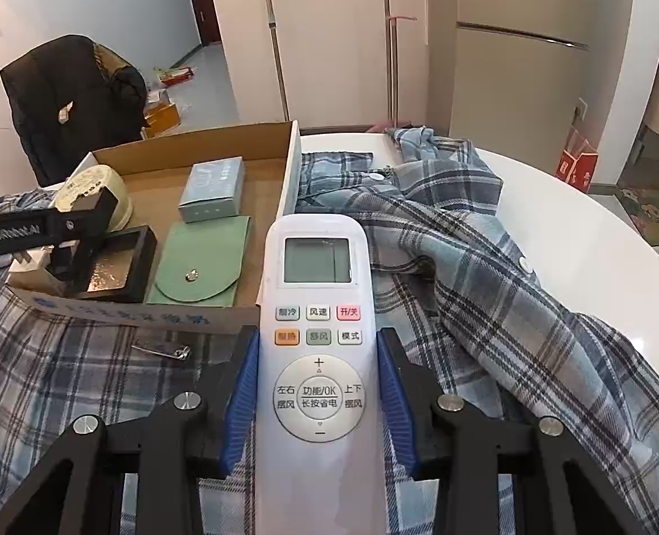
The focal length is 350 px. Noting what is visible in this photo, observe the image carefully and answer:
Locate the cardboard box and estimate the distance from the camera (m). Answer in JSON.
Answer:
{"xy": [288, 174], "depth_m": 0.239}

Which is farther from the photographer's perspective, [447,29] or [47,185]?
[47,185]

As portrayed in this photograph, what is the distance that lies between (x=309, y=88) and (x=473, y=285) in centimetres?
157.1

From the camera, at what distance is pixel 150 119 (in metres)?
1.85

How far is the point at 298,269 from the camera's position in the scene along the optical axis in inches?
5.06

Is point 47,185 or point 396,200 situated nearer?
point 396,200

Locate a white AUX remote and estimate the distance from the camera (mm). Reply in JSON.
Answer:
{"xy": [319, 378], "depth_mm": 108}

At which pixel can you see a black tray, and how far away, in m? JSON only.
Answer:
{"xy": [117, 265], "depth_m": 0.245}

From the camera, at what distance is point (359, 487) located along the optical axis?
0.09m

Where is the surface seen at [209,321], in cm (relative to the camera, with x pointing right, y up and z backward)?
(-7.1, -3.3, -19.7)

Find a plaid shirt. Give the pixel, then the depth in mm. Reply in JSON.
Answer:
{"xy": [458, 265], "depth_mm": 180}

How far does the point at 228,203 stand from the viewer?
0.25 metres

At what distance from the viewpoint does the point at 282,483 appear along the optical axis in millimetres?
91

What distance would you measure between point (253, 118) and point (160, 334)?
65.40 inches

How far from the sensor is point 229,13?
1.20m

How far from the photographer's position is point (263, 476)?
92mm

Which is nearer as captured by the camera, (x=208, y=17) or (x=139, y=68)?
(x=139, y=68)

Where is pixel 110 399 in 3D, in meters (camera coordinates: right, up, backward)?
(-0.142, -0.090, -0.185)

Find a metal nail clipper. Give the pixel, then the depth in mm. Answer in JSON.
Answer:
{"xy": [163, 351], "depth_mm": 209}

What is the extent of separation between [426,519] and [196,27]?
15.261ft

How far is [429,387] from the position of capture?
0.284 feet

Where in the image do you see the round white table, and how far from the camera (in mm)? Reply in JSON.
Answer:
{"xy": [600, 253], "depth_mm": 235}

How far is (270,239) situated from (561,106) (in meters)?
1.37
